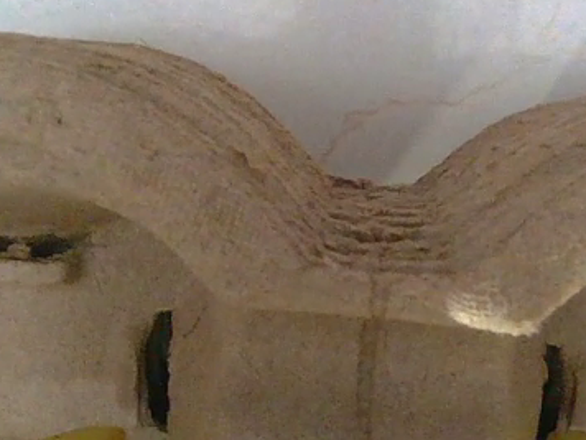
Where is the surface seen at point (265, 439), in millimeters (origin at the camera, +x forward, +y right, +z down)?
(66, -3, 23)

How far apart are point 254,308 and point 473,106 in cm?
8.5

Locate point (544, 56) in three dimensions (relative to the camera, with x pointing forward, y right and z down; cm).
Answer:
(12.8, 5.1, -3.3)

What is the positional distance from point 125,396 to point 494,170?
0.243 feet

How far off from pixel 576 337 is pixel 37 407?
0.09 m

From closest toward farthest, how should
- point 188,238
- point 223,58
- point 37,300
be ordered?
point 188,238
point 37,300
point 223,58

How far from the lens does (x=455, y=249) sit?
0.06 meters

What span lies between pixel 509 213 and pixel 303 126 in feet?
0.26

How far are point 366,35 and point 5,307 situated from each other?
0.08m

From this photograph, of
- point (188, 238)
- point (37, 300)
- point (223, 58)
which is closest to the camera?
point (188, 238)

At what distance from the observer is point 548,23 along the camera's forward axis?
12.7 centimetres

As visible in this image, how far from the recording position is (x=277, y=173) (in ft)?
0.23

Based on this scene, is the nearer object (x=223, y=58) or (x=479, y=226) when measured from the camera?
(x=479, y=226)

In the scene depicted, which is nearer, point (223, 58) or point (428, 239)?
point (428, 239)

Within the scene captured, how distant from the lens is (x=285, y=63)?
0.439 ft

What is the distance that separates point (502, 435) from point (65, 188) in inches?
1.95

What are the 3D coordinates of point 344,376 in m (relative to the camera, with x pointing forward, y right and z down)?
(0.066, 0.005, 0.016)

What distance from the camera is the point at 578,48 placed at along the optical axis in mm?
127

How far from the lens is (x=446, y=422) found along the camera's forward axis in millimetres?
64

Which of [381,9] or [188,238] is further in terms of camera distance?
[381,9]

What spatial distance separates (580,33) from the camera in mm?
126

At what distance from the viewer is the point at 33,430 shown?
117mm

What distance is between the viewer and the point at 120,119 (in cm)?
6.0
